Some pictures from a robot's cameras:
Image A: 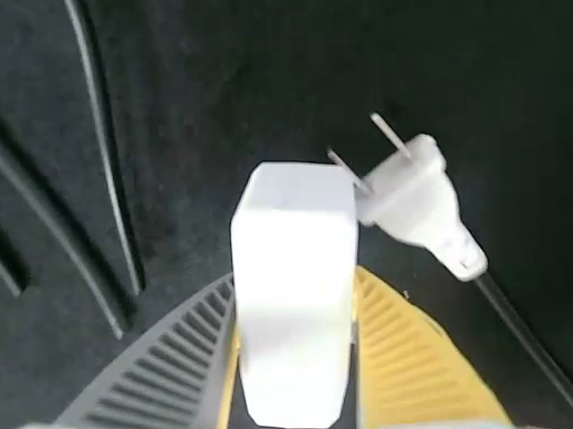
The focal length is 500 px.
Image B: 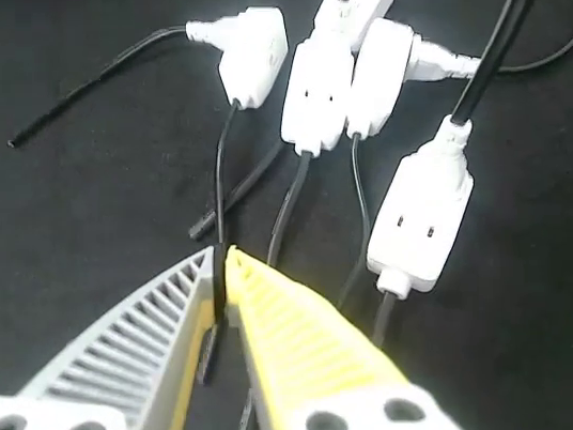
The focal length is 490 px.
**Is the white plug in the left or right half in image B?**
right

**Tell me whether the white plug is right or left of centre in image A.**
right

